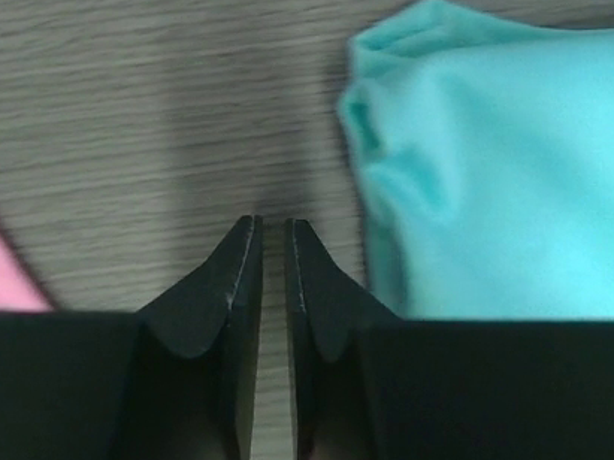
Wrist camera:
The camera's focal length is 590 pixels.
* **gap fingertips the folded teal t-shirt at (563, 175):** 7.0 cm
